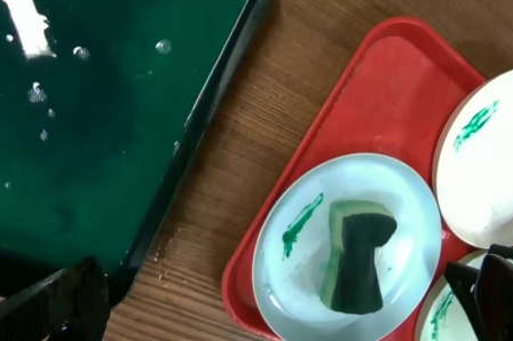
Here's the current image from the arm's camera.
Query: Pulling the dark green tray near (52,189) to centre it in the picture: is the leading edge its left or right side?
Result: right
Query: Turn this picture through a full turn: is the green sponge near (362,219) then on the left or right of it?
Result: right
